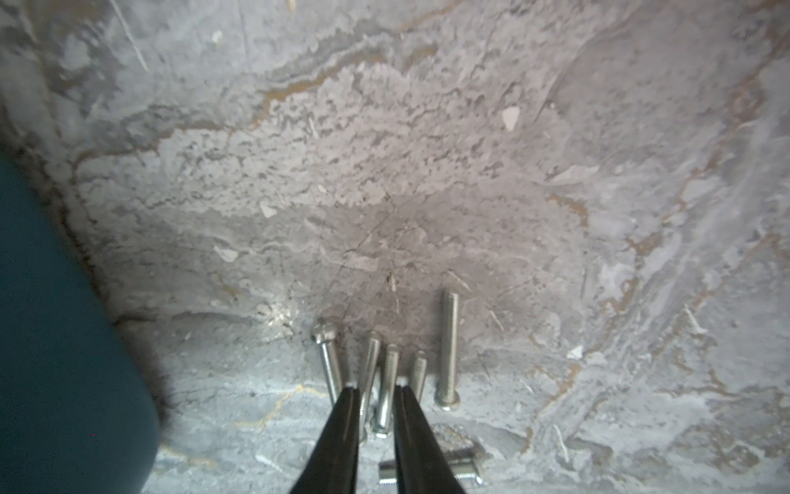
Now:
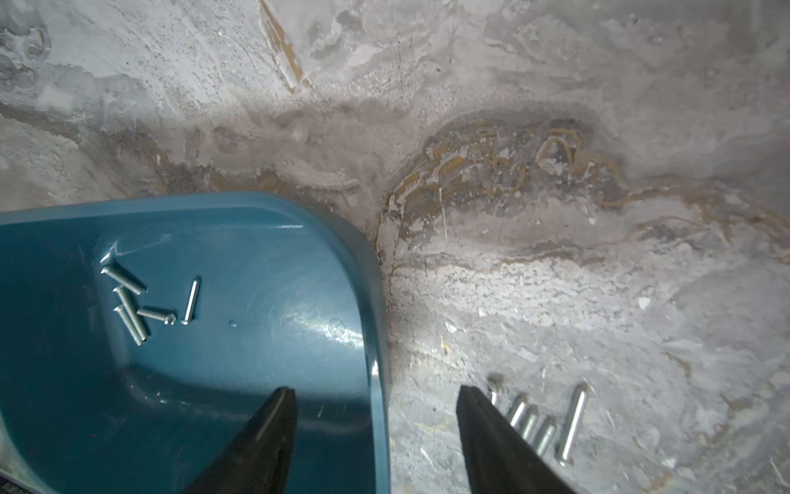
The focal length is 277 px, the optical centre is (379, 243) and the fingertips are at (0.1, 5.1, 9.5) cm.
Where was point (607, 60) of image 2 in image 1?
out of view
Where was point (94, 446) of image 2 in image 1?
out of view
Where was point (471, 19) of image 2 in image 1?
out of view
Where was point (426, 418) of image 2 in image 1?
[246, 412]
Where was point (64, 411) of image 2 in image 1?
out of view
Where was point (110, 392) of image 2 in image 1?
out of view
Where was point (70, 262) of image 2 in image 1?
out of view
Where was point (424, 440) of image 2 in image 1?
[255, 443]
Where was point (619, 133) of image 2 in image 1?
out of view
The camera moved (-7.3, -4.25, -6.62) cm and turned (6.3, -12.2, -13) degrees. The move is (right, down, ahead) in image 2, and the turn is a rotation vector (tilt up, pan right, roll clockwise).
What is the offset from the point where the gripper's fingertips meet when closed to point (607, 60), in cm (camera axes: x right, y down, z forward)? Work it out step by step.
Match in image 1: out of view, so can't triangulate
Depth ≈ 12.8 cm
Right of the camera ≈ 10.6 cm
Down from the camera ≈ -7.9 cm
Offset = (right, down, depth) − fingertips = (10.6, -7.9, 12.8) − (0.1, 5.1, 9.5) = (10.5, -13.0, 3.3) cm
Would the fingertips close on that exact spot? no
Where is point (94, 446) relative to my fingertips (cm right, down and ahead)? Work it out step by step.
Match in image 1: out of view, so can't triangulate
Depth ≈ 19.1 cm
Right of the camera ≈ -19.7 cm
Down from the camera ≈ 13.1 cm
Offset = (right, down, depth) − fingertips = (-19.7, 13.1, 19.1) − (0.1, 5.1, 9.5) = (-19.8, 8.0, 9.6) cm
Would the fingertips close on that exact spot? no
